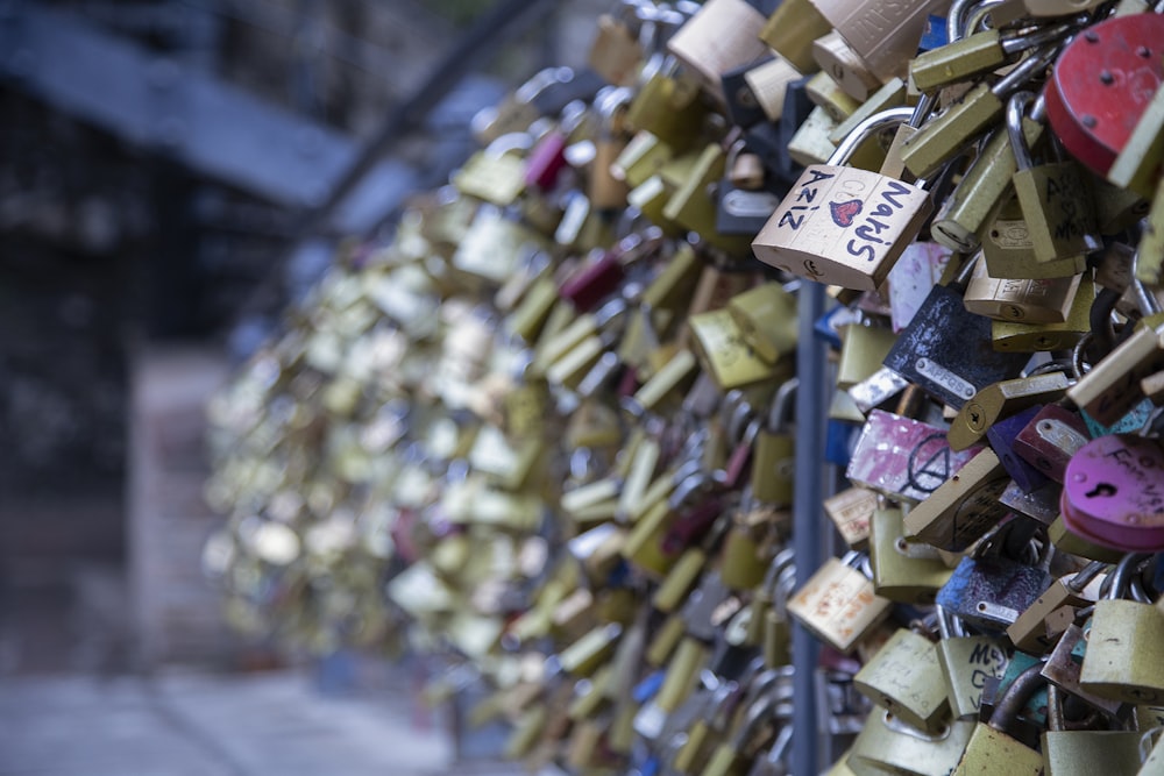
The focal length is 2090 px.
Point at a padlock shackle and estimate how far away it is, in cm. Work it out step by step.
Position in the image: (867, 132)
Edge pixels: (828, 162), (909, 107)
Apparent size = sqrt((909 - 828)**2 + (162 - 107)**2) = 98 px
Real size ~ 3.4 cm
Depth = focal length * real size / apparent size = 2090 * 3.4 / 98 = 72.5 cm
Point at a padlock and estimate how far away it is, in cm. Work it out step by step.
Position in the image: (845, 220)
Edge pixels: (782, 269), (910, 113)
Apparent size = sqrt((910 - 782)**2 + (269 - 113)**2) = 202 px
Real size ~ 6.4 cm
Depth = focal length * real size / apparent size = 2090 * 6.4 / 202 = 66.2 cm
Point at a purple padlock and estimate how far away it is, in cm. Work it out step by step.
Position in the image: (1008, 453)
Edge pixels: (1008, 418), (1027, 492)
Apparent size = sqrt((1027 - 1008)**2 + (492 - 418)**2) = 76 px
Real size ~ 2.4 cm
Depth = focal length * real size / apparent size = 2090 * 2.4 / 76 = 66.0 cm
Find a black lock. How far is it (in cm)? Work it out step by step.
Position in the image: (951, 348)
Edge pixels: (917, 313), (989, 384)
Apparent size = sqrt((989 - 917)**2 + (384 - 313)**2) = 101 px
Real size ~ 3.4 cm
Depth = focal length * real size / apparent size = 2090 * 3.4 / 101 = 70.4 cm
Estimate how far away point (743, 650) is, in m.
0.956
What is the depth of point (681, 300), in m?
1.006
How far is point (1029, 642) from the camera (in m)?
0.679
